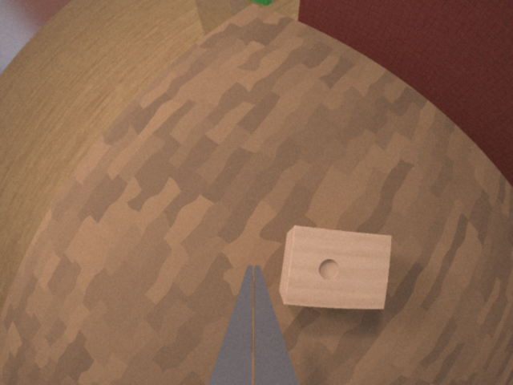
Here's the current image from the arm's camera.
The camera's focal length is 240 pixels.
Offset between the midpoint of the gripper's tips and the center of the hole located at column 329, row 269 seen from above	0.056 m
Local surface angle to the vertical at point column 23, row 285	90 deg
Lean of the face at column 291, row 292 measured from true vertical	89 deg
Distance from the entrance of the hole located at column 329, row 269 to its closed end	0.004 m
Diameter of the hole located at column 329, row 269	0.017 m
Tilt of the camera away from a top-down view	15 deg
